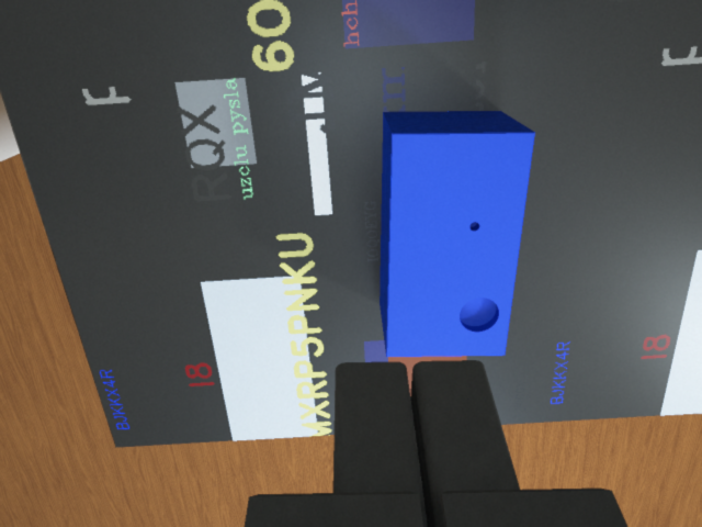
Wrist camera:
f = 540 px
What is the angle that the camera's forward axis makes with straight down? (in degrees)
25
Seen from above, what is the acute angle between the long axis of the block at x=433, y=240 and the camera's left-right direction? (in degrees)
90
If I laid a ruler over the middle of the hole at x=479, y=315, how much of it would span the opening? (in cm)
2
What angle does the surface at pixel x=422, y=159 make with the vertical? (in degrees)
90
